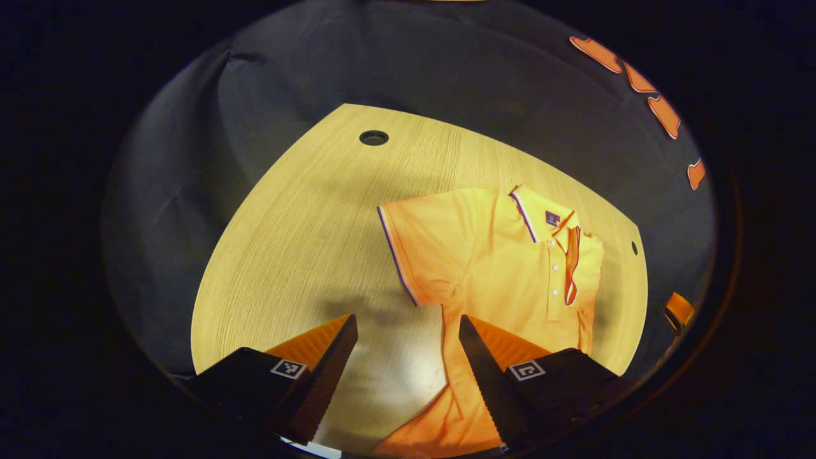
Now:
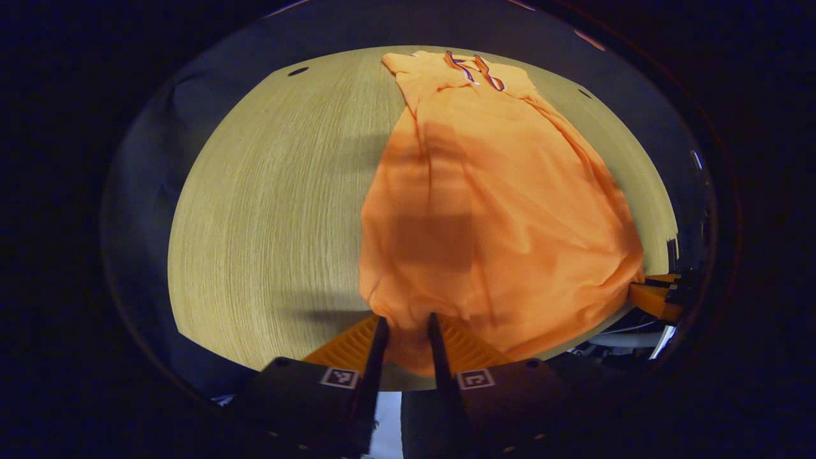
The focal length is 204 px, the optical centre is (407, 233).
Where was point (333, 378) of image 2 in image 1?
on the gripper
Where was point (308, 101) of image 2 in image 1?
[381, 272]
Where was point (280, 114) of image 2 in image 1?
[339, 274]
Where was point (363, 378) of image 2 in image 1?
on the gripper
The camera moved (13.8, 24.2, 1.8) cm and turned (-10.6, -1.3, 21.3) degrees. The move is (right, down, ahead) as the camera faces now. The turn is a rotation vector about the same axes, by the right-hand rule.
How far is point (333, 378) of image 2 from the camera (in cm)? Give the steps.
In image 1: it moves with the camera, so can't triangulate
Estimated depth ≈ 6.0 cm
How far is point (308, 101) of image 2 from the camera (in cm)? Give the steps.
In image 1: (381, 272)
Lens distortion: too large to triangulate
Estimated depth ≈ 22.0 cm
